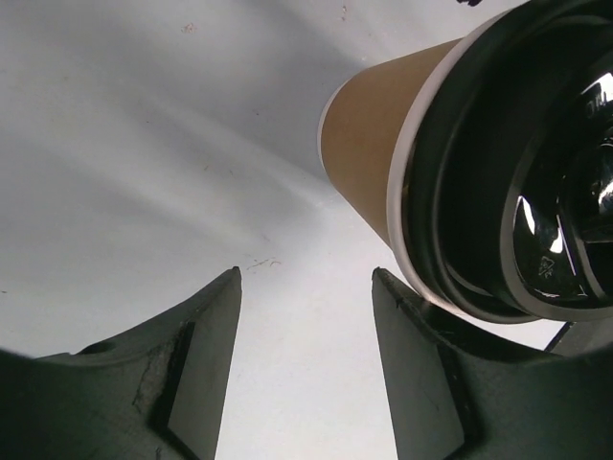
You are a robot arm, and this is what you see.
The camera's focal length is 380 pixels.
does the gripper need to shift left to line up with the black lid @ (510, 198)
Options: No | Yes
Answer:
No
